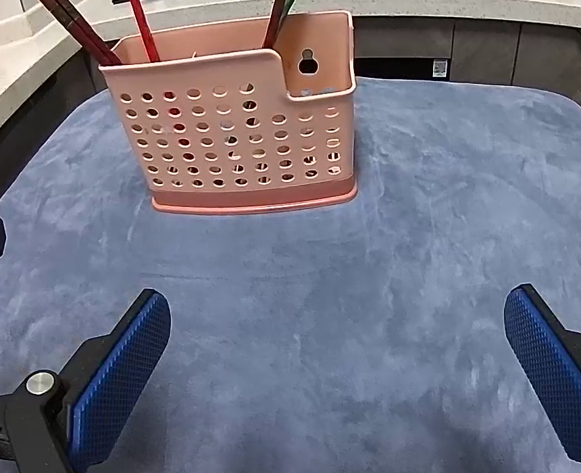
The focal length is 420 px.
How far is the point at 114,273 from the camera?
1.072 ft

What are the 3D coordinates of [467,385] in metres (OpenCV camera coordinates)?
(0.107, 0.097, 0.235)

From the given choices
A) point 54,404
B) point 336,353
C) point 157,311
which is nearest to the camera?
point 54,404

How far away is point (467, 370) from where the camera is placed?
0.241 metres

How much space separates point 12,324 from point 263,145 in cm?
26.5

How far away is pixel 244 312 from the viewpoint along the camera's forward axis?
29.2 centimetres

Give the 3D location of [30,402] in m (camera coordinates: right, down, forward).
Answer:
(-0.057, 0.038, 0.073)

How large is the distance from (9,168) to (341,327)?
0.565 metres

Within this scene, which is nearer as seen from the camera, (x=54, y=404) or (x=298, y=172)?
(x=54, y=404)

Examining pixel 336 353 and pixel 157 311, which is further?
pixel 336 353

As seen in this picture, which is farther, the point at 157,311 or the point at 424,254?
the point at 424,254

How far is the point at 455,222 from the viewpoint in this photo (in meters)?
0.321

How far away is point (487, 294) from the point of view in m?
0.274

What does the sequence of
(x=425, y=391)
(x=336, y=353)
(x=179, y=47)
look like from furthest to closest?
1. (x=179, y=47)
2. (x=336, y=353)
3. (x=425, y=391)

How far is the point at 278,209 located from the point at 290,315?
0.333 ft

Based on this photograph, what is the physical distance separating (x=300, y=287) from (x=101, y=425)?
225 mm

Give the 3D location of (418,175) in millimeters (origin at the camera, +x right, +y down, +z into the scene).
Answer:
(115, -54, 361)

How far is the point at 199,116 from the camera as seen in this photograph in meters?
0.285

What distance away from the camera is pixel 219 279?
315 millimetres

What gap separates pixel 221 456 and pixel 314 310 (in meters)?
0.119

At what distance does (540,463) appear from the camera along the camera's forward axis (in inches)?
7.53

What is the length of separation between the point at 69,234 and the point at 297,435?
10.77 inches

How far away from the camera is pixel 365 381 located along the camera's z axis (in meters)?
0.249
